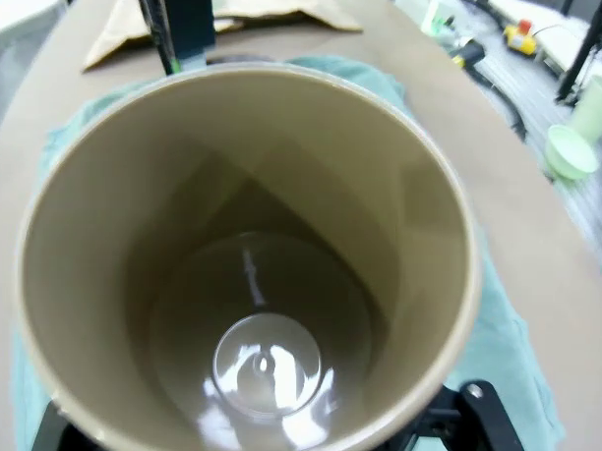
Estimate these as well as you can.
- hey which is further back, the cup seen at (252, 234) or the surface at (353, 6)
= surface at (353, 6)
- Estimate how far from the lens the surface at (518, 241) is. (in cm) Round it. Number only.
= 26
- how much further is the surface at (530, 282) than the surface at (15, 418) from the cam
(in cm) Round it. Number only.
= 8
- Compare the depth of the surface at (140, 128) and the surface at (75, 114). Which is farther?
= surface at (75, 114)
